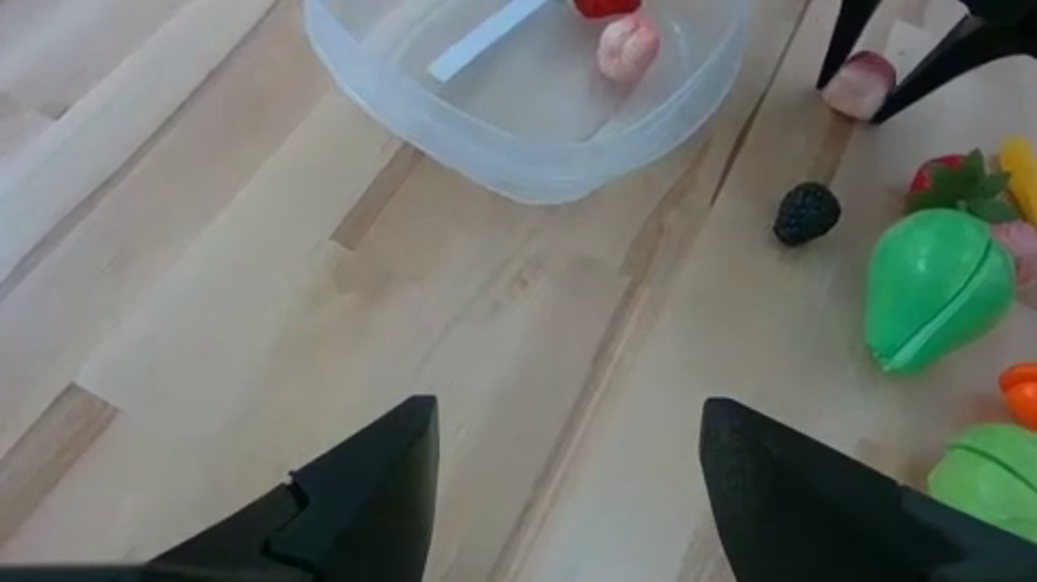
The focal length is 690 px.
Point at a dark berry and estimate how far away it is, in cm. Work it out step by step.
Position in the image: (803, 212)
Endpoints: (791, 188), (816, 237)
Size in pixels = sqrt((816 - 791)^2 + (237 - 188)^2) = 55 px
True size ≈ 2.3 cm
Depth = focal length * true size / size in pixels = 690 * 2.3 / 55 = 28.9 cm
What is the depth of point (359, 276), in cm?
27.0
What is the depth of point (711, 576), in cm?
23.3
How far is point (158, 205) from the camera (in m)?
0.277
